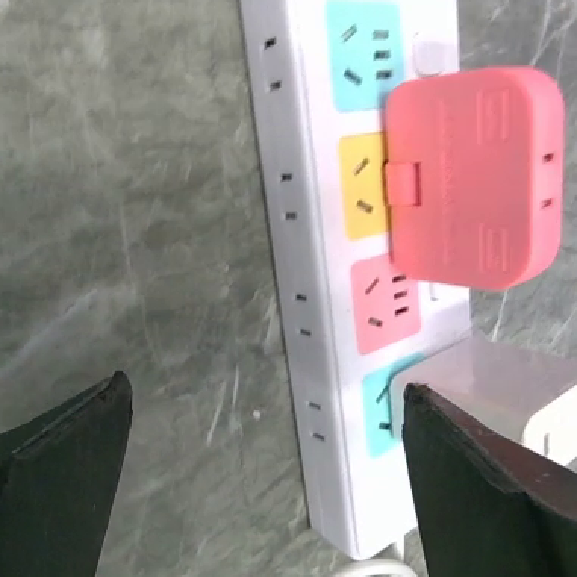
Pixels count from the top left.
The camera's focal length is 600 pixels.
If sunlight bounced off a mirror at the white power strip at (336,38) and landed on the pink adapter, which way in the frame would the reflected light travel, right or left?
right
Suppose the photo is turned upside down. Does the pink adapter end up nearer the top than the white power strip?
yes
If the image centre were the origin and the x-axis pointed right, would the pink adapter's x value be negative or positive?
positive
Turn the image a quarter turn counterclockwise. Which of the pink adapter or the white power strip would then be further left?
the white power strip
